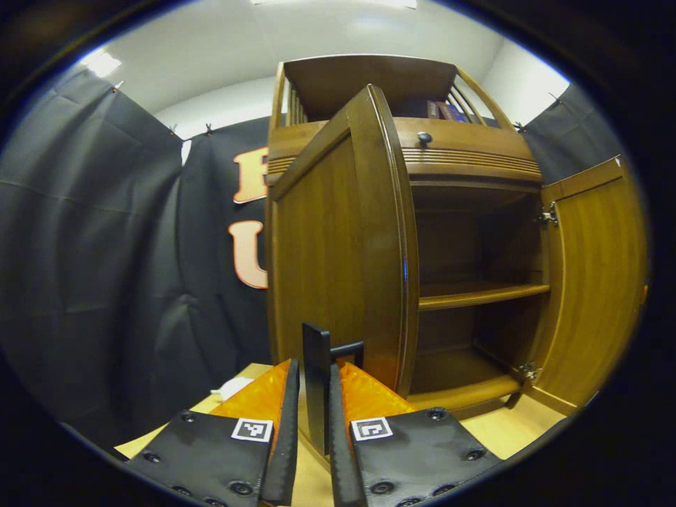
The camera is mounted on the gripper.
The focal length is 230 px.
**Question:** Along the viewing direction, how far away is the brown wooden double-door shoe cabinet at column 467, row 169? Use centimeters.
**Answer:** About 32.4cm.

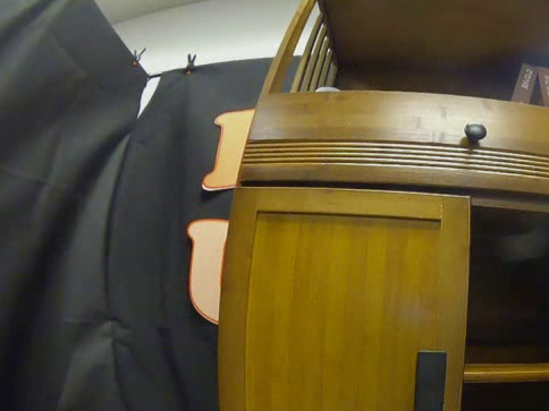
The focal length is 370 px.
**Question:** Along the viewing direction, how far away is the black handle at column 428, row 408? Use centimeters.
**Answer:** About 27.0cm.

